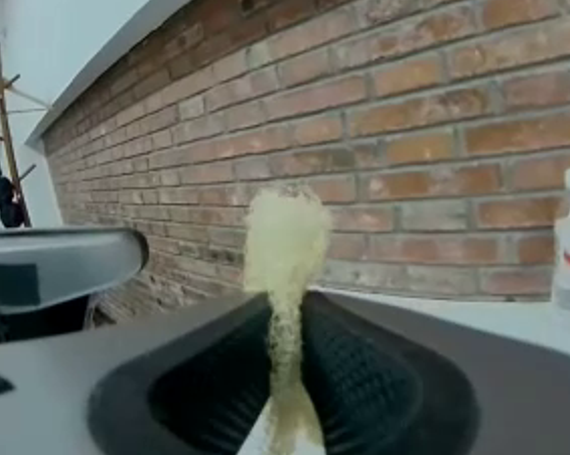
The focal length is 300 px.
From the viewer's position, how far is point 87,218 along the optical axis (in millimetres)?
1584

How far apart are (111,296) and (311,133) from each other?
5.748 ft

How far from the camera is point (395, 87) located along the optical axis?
1.374 ft

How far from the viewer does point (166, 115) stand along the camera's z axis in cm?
79.7

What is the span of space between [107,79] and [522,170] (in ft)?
4.167

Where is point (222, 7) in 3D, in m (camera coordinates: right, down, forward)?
(-0.144, -0.475, 0.538)

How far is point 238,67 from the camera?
1.907ft

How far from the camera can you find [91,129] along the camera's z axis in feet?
3.899

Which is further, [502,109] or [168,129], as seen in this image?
[168,129]

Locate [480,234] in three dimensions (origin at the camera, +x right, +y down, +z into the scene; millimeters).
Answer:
(304, 25, 437)

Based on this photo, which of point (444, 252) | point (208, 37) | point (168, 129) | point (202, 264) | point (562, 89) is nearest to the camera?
point (562, 89)

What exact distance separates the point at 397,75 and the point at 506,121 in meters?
0.177

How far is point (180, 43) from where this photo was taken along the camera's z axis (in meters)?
0.658

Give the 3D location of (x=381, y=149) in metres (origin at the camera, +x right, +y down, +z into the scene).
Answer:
(0.161, -0.123, 0.476)

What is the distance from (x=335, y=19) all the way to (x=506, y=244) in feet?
1.518

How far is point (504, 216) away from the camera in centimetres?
40.4

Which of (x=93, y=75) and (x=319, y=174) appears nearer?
(x=319, y=174)

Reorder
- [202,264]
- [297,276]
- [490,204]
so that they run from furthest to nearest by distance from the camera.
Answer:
[202,264], [490,204], [297,276]

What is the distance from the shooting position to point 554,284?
350mm

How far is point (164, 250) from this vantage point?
107.3 centimetres

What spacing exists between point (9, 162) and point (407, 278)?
4.630 feet

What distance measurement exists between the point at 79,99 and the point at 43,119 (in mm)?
317

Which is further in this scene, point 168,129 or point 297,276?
point 168,129
